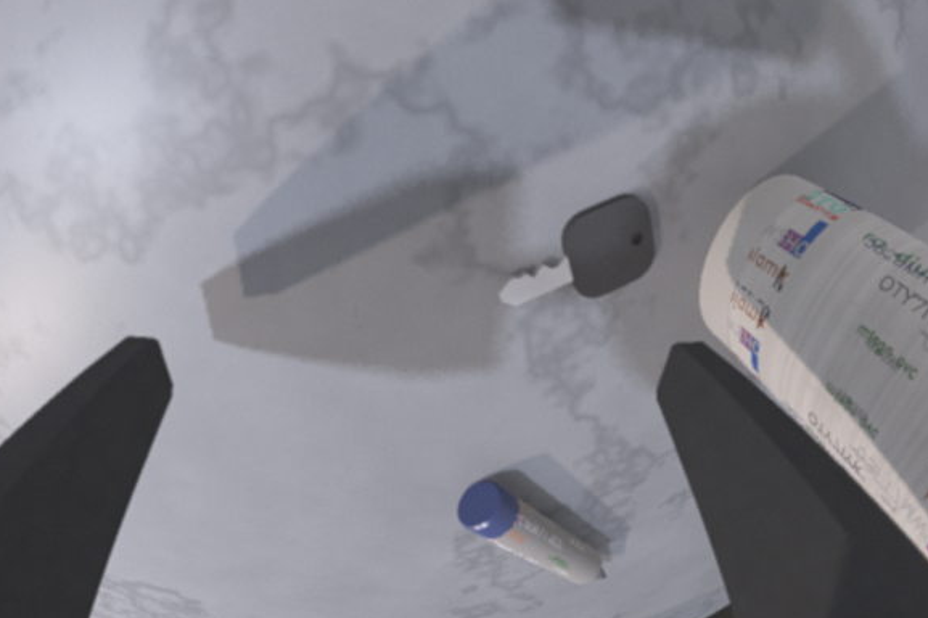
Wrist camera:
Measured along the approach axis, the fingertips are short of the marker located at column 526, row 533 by 1.7 cm.
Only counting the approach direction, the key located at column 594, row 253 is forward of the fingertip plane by 3.2 cm.
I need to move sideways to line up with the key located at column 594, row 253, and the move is 4.6 cm to the right.
